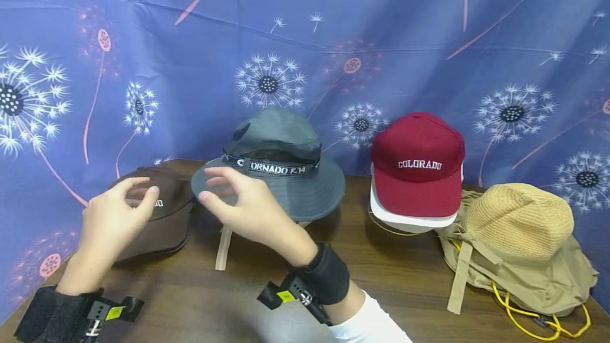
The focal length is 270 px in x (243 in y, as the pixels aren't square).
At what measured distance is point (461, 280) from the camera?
551mm

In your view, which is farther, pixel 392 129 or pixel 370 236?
pixel 370 236

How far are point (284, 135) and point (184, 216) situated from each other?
31.6 centimetres

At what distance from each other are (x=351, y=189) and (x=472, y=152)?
1.234ft

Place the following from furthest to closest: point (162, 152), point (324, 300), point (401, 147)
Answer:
1. point (162, 152)
2. point (401, 147)
3. point (324, 300)

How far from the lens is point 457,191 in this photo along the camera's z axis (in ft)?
1.81

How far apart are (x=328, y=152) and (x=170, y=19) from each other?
0.53 metres

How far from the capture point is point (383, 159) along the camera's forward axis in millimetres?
575

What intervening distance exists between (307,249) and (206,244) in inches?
13.62

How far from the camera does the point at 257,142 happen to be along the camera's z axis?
18.78 inches

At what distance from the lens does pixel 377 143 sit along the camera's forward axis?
0.59 metres

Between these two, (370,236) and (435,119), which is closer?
(435,119)

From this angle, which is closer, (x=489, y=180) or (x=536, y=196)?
(x=536, y=196)

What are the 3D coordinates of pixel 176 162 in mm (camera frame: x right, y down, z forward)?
(-400, -31, 837)

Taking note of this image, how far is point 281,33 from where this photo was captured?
0.60 m

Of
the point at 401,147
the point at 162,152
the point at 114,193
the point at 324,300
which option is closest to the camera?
the point at 324,300

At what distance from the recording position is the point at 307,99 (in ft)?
2.30

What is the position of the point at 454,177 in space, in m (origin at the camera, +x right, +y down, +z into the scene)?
(0.297, 0.012, 0.552)

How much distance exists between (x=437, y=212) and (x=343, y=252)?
20.5 centimetres

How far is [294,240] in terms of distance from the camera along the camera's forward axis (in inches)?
12.10

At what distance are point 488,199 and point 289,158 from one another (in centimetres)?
44.4

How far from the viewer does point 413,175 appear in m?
0.55

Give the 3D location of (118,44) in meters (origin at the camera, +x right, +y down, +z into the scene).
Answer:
(-0.392, -0.295, 0.550)
